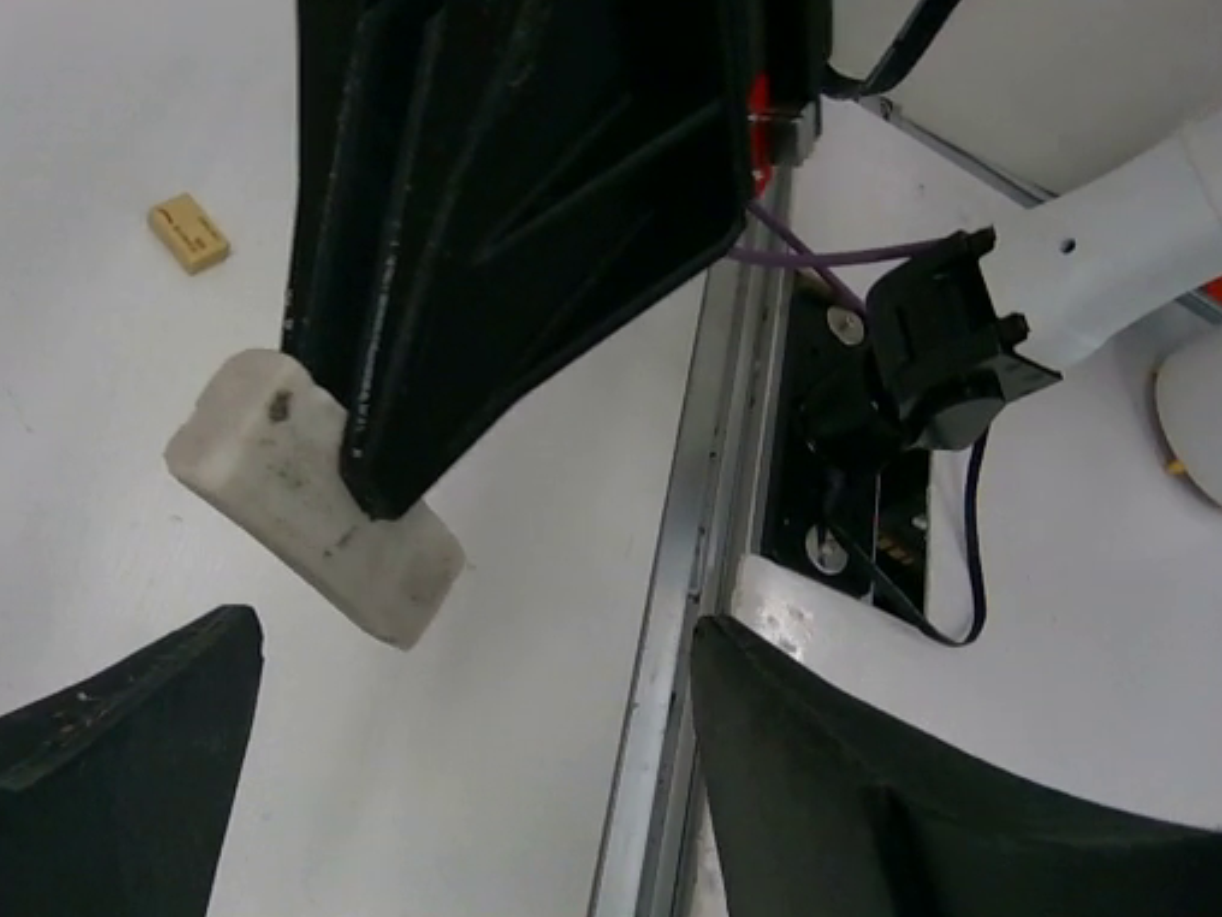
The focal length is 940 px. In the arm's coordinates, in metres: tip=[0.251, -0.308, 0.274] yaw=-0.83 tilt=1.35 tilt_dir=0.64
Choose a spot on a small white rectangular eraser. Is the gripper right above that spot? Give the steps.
Small white rectangular eraser: at (256, 448)
Spot straight below the gripper: (230, 828)
Error right in the image ≈ -0.039 m, ignoring height (the point only appears right of the landing spot because of the viewpoint)
Error up in the image ≈ 0.009 m
Image right, in the arm's axes = (cos(yaw), sin(yaw)) = (cos(-0.83), sin(-0.83)) = (0.675, -0.738)
Image up, in the arm's axes = (-sin(yaw), cos(yaw)) = (0.738, 0.675)
Move = error right · image right + error up · image up = -0.039 · (0.675, -0.738) + 0.009 · (0.738, 0.675) = (-0.020, 0.035) m
New position = tip + move = (0.251, -0.308) + (-0.020, 0.035) = (0.231, -0.273) m
Length of the move = √((-0.020)² + 0.035²) = 0.040 m
Lined up (within 0.02 m)? 0.040 ≥ 0.02, so no
